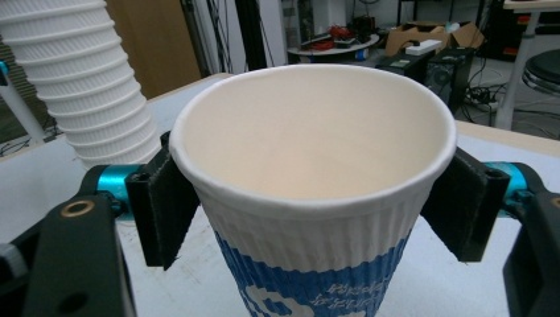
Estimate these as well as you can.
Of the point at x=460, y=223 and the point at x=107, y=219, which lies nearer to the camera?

The point at x=107, y=219.

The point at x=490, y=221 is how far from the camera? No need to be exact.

Approx. 3in.

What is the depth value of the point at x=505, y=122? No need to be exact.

Approx. 55in.

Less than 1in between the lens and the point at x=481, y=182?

No.

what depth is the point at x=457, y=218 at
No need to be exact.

Approx. 3in.

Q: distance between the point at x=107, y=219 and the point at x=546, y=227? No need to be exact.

Approx. 4in.

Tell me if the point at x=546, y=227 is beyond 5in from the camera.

No.

